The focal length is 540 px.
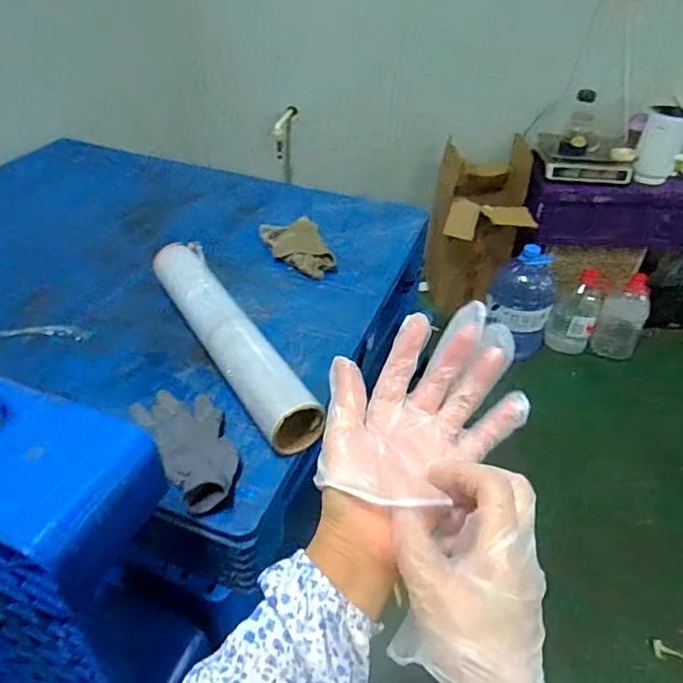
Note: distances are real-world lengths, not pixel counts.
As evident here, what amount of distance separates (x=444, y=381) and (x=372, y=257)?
0.950m

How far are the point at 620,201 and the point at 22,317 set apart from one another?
80.67 inches

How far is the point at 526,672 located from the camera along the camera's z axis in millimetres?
279

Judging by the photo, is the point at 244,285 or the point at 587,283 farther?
the point at 587,283

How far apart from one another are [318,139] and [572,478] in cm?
191.9

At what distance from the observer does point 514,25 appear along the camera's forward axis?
2.358m

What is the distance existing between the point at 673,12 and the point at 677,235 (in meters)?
0.872

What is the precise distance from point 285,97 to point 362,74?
1.261 ft

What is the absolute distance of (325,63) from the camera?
8.075 ft

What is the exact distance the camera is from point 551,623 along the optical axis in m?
1.678

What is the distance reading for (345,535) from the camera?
0.327 meters

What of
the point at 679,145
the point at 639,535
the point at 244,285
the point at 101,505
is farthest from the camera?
the point at 679,145

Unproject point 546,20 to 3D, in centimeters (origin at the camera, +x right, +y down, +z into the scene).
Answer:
(87.6, -137.4, 228.6)

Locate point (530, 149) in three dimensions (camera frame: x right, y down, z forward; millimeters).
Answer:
(808, -823, 2296)

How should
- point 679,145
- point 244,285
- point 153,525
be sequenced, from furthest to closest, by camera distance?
point 679,145 → point 244,285 → point 153,525

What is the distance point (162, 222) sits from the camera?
4.275 ft

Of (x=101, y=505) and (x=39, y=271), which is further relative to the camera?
(x=39, y=271)

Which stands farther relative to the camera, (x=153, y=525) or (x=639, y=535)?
(x=639, y=535)

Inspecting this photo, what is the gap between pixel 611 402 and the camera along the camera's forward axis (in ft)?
6.995

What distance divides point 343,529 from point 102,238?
1.160 meters

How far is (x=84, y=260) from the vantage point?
123.8cm

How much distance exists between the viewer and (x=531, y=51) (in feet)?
7.783

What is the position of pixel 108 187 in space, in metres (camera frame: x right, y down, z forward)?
(-0.645, -0.427, 1.477)
